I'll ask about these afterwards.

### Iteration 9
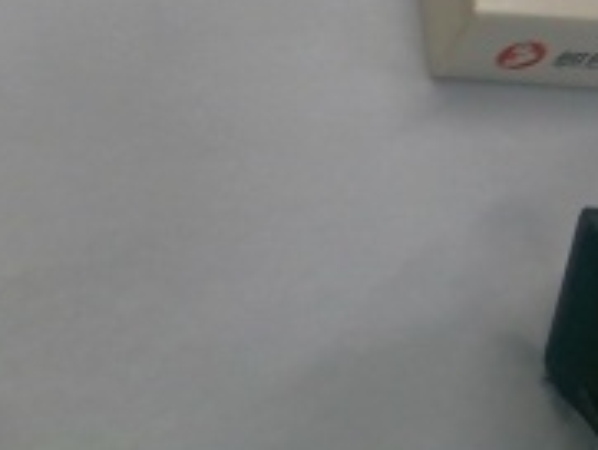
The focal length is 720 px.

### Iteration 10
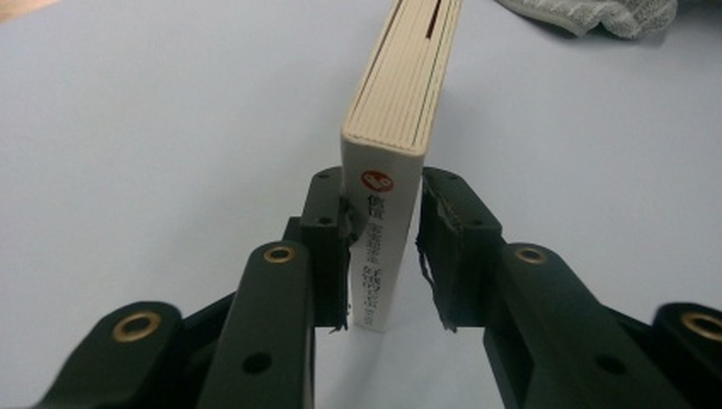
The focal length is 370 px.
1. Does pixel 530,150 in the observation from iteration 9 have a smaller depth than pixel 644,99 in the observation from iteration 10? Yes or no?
Yes
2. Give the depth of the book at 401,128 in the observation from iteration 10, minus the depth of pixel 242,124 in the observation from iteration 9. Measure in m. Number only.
-0.035
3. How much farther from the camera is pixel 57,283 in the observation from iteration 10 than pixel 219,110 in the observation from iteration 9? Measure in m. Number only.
0.068
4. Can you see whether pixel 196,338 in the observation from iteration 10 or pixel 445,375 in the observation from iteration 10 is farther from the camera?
pixel 445,375 in the observation from iteration 10
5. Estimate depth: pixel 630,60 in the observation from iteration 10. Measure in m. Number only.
0.283
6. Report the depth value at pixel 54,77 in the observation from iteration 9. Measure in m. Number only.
0.108
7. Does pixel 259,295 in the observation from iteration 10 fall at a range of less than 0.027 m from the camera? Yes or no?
No
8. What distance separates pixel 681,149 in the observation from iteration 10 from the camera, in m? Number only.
0.236
